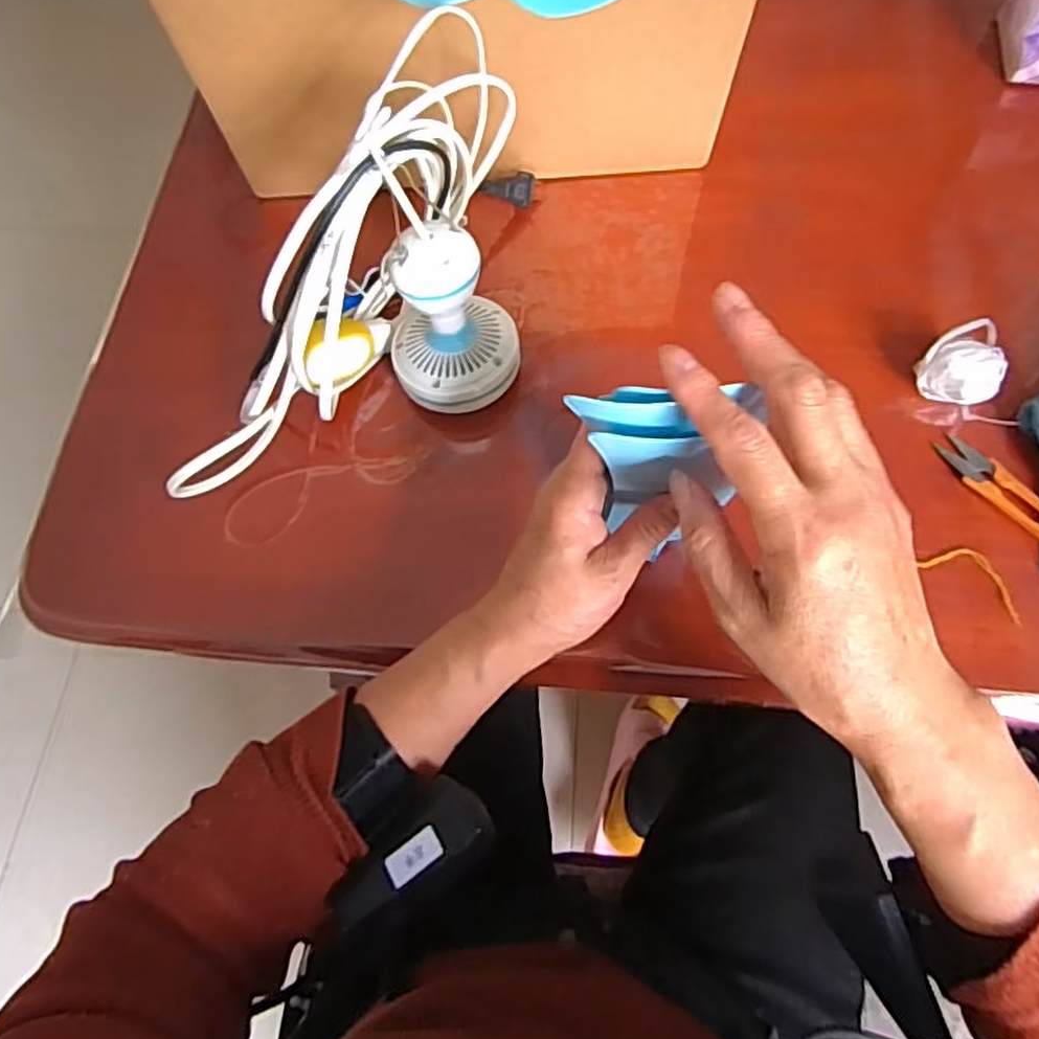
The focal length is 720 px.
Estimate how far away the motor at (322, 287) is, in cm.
42.7
